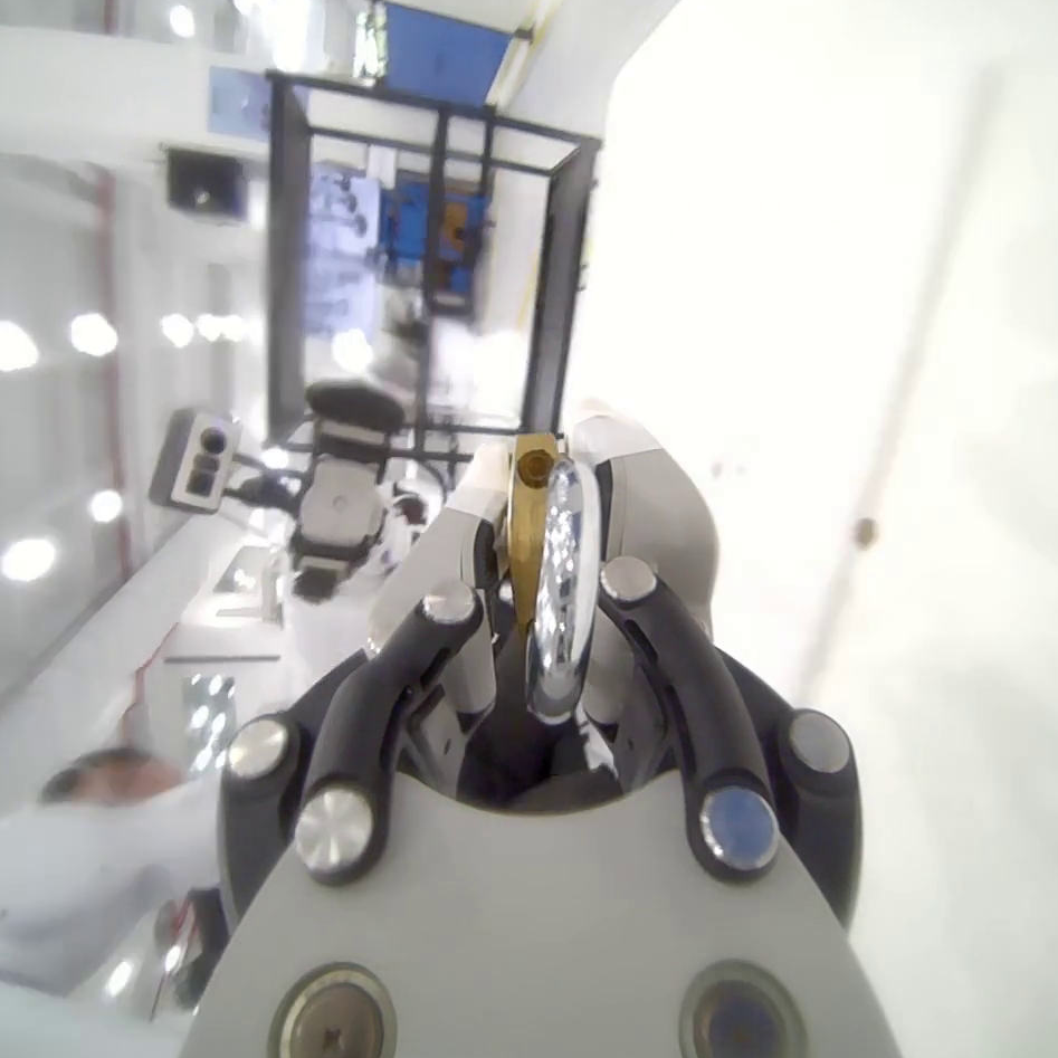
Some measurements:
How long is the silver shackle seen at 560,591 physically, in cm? 4.6 cm.
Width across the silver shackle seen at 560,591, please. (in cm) 1.0 cm.
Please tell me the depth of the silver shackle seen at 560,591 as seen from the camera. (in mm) 88 mm.
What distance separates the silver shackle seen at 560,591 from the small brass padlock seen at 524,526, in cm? 1.7 cm.
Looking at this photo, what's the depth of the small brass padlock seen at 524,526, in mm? 102 mm.
